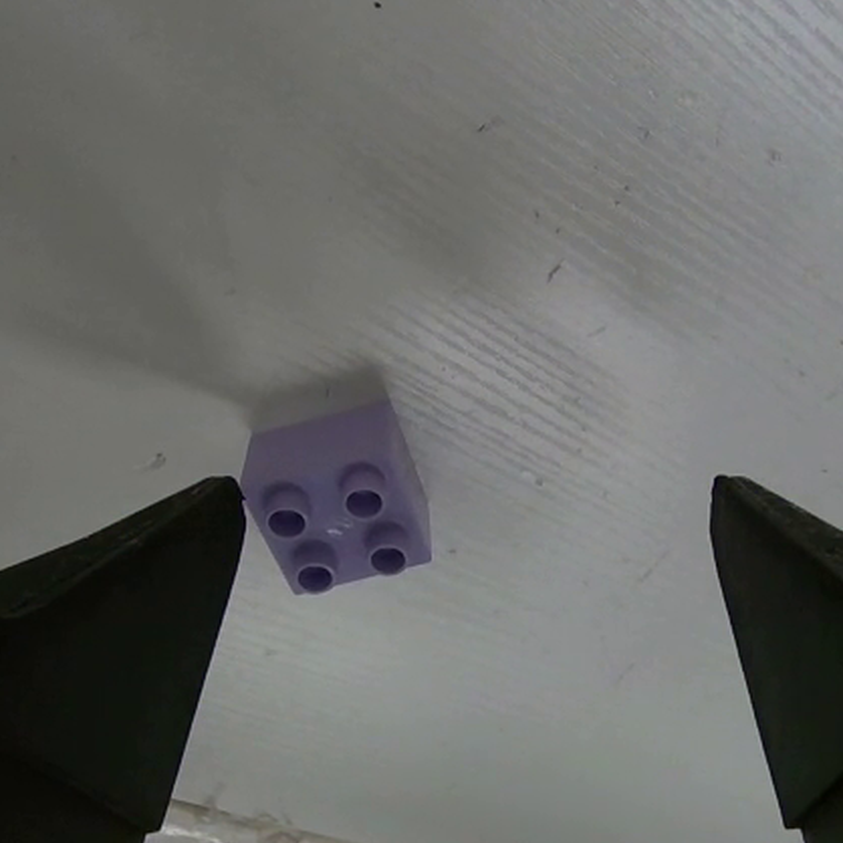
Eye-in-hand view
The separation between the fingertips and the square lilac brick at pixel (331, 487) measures 1.1 inches.
